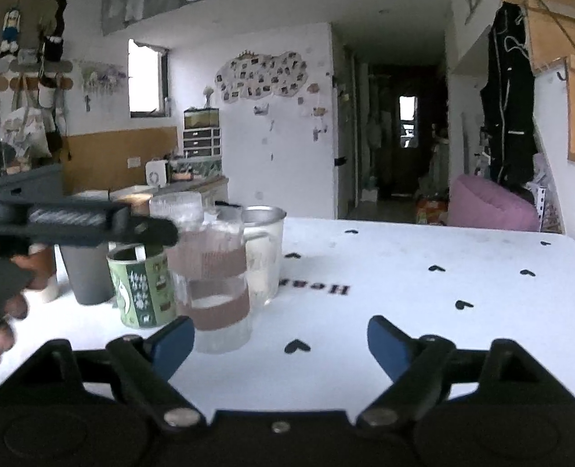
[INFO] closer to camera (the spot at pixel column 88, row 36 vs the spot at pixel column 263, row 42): the spot at pixel column 88, row 36
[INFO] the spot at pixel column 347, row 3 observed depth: 2.0 meters
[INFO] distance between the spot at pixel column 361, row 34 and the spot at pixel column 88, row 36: 2.5 meters
